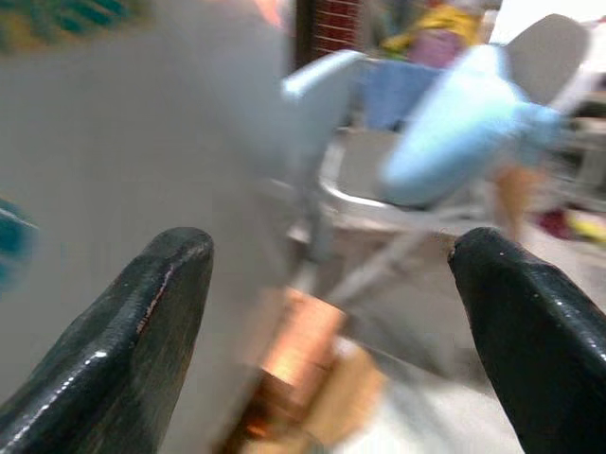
Give me the depth of the spot at pixel column 501, row 292.
About 3.1 inches
Tell me the distance between the spot at pixel column 172, row 279 and the spot at pixel column 150, row 307.
About 0.4 inches
camera-to-spot at pixel column 271, row 18 minus camera-to-spot at pixel column 180, row 276?
About 13.3 inches
the depth at the spot at pixel column 191, row 314?
About 3.4 inches
Please identify which of the spot at pixel column 534, row 122 and the spot at pixel column 172, row 279 is nearest the camera.
The spot at pixel column 172, row 279
